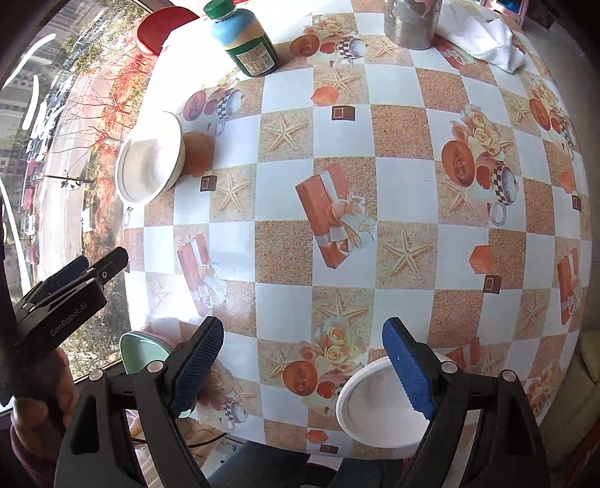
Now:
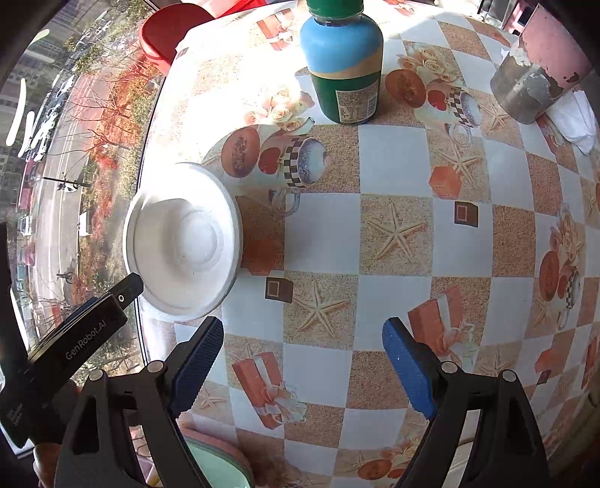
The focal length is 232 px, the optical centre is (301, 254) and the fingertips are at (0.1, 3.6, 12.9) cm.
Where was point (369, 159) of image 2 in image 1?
[269, 93]
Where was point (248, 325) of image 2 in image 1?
[189, 215]
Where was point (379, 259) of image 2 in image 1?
[271, 151]
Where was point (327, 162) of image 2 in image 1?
[242, 101]
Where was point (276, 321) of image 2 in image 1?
[206, 206]
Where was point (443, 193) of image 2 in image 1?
[322, 103]
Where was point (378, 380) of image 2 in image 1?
[277, 249]
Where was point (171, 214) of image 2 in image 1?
[149, 150]
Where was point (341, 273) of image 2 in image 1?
[245, 164]
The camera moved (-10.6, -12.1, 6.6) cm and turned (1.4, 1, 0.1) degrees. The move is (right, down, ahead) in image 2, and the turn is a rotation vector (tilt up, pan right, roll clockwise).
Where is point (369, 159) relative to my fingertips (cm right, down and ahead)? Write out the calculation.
Same point in image 1: (269, 93)
Lens distortion: too large to triangulate
Estimated depth ≈ 18.4 cm
Right of the camera ≈ 6.0 cm
Down from the camera ≈ -8.3 cm
Offset = (right, down, depth) - fingertips = (6.0, -8.3, 18.4) - (0.1, 3.6, 12.9) = (5.9, -11.9, 5.5) cm
Would the fingertips close on that exact spot? no
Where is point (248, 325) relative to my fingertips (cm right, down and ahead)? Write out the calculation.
Same point in image 1: (189, 215)
Lens distortion: too large to triangulate
Estimated depth ≈ 22.3 cm
Right of the camera ≈ -5.4 cm
Down from the camera ≈ 7.1 cm
Offset = (right, down, depth) - fingertips = (-5.4, 7.1, 22.3) - (0.1, 3.6, 12.9) = (-5.5, 3.5, 9.4) cm
Would the fingertips close on that exact spot? no
